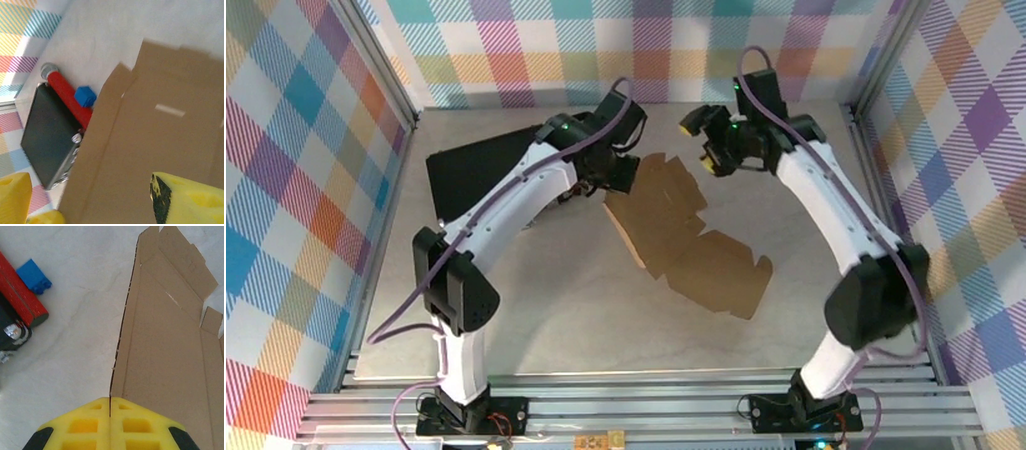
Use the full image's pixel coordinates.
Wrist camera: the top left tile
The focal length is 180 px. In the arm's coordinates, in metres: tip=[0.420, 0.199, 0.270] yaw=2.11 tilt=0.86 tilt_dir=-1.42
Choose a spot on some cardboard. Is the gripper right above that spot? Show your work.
Cardboard: at (150, 130)
Spot straight below the gripper: (215, 117)
Offset right in the picture ≈ -0.061 m
Offset up in the picture ≈ -0.017 m
Picture right, in the arm's axes = (cos(yaw), sin(yaw)) = (cos(2.11), sin(2.11)) = (-0.513, 0.858)
Picture up, in the arm's axes = (-sin(yaw), cos(yaw)) = (-0.858, -0.513)
Move = offset right × picture right + offset up × picture up = -0.061 × (-0.513, 0.858) + (-0.017) × (-0.858, -0.513) = (0.046, -0.044) m
New position = tip + move = (0.420, 0.199) + (0.046, -0.044) = (0.466, 0.155) m
Length of the move = √(0.046² + (-0.044)²) = 0.064 m
Lined up (within 0.02 m)? 0.064 ≥ 0.02, so no
